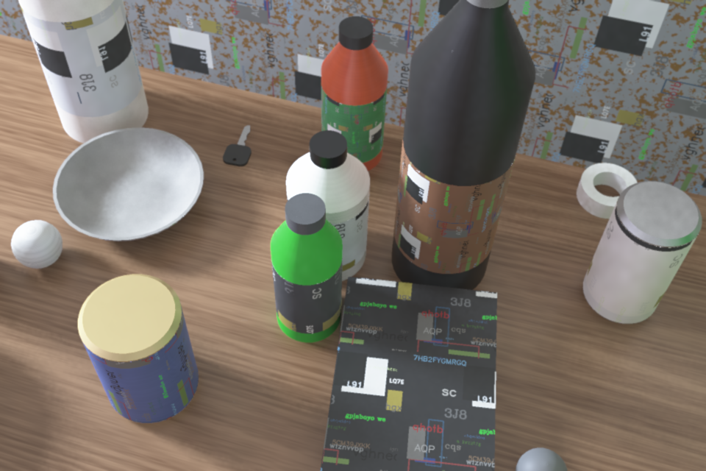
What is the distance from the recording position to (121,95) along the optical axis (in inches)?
32.54

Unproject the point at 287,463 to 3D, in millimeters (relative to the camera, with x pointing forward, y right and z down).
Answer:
(665, -51, 177)

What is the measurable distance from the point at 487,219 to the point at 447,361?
119 millimetres

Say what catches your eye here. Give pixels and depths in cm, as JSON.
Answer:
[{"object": "bottle", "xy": [307, 271], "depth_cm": 64.7}, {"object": "can", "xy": [640, 251], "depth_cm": 66.6}]

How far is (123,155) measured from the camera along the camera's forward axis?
0.839 m

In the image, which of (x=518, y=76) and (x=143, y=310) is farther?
(x=143, y=310)

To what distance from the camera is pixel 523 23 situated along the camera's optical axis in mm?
986

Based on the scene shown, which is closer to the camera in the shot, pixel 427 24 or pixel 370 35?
pixel 370 35

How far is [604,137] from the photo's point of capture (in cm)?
108.2

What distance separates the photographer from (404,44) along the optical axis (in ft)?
3.480

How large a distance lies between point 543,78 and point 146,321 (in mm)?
624

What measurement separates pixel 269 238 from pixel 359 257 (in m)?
0.093

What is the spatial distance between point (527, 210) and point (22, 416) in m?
0.486

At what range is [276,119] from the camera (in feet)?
2.919

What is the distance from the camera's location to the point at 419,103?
59.8 cm

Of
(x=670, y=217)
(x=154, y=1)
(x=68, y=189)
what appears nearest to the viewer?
(x=670, y=217)

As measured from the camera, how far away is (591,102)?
104.6 cm

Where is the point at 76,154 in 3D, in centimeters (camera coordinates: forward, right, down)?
(81.7, -26.5, -7.7)
